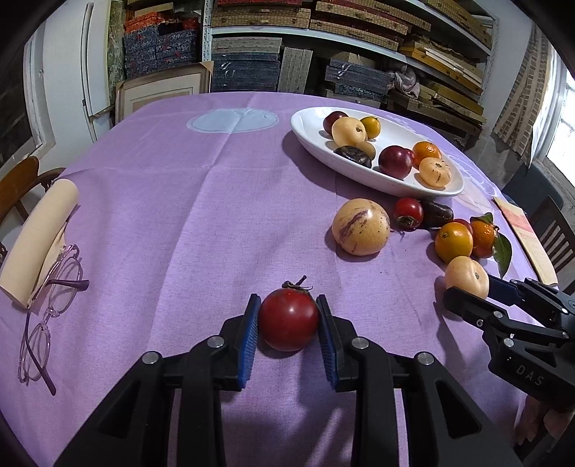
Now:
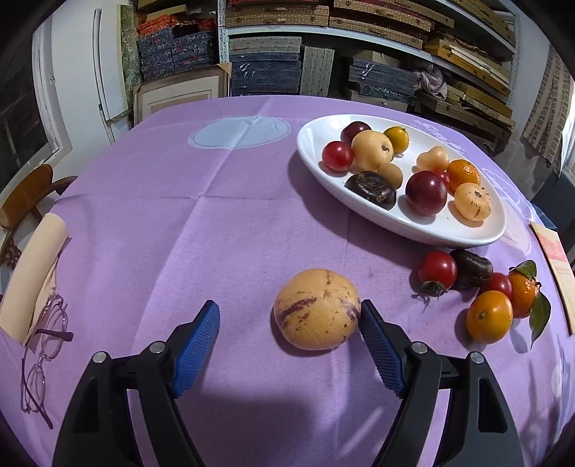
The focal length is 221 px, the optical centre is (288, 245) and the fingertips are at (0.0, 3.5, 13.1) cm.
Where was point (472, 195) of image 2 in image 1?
[433, 165]
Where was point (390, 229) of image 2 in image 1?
[368, 184]
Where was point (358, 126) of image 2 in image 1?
[338, 115]
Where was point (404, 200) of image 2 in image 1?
[378, 168]
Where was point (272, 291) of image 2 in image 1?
[288, 226]
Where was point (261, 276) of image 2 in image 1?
[275, 216]
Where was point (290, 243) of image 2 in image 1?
[294, 195]
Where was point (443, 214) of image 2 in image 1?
[410, 181]
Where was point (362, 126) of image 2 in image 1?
[341, 115]
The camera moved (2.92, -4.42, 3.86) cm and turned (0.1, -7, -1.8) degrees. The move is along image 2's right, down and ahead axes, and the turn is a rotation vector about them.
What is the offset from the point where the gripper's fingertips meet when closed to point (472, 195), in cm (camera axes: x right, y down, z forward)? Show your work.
Match in image 1: (433, 165)
Lens distortion: too large to triangulate
Depth by eye ≈ 15.9 cm
Right of the camera ≈ 18.2 cm
Down from the camera ≈ -4.9 cm
From the fingertips = (right, down, depth) − fingertips = (18.2, -4.9, 15.9) − (0.0, 3.5, 13.1) = (18.2, -8.4, 2.8) cm
Would closing now pinch that exact spot? no
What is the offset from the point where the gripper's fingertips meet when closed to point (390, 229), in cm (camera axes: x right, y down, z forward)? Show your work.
Match in image 1: (368, 184)
Lens distortion: too large to triangulate
Depth by eye ≈ 15.0 cm
Right of the camera ≈ 7.4 cm
Down from the camera ≈ -1.2 cm
From the fingertips = (right, down, depth) − fingertips = (7.4, -1.2, 15.0) − (0.0, 3.5, 13.1) = (7.4, -4.7, 1.9) cm
Would closing now pinch that exact spot? no
